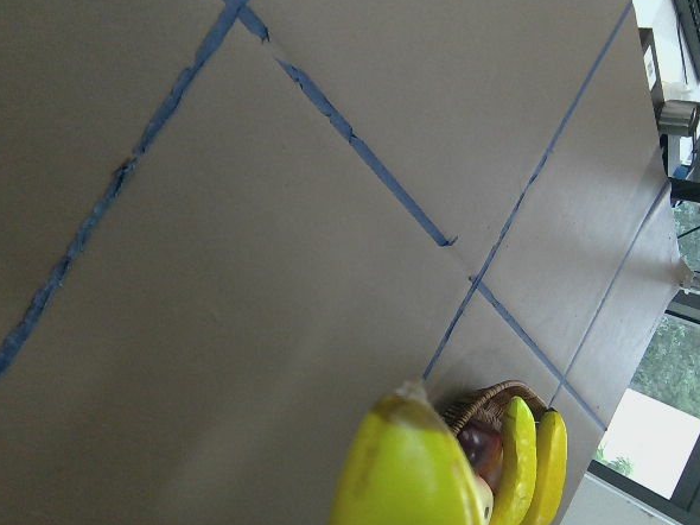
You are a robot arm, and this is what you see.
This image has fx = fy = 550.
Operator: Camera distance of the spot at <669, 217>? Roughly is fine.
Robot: Roughly 1055 millimeters.
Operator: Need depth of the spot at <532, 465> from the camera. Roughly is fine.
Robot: 644 millimeters.
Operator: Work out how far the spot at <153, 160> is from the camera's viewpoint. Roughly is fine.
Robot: Depth: 315 millimeters.
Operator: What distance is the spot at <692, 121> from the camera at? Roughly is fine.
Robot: It's roughly 924 millimeters from the lens.
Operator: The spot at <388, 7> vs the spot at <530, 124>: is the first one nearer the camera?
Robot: yes
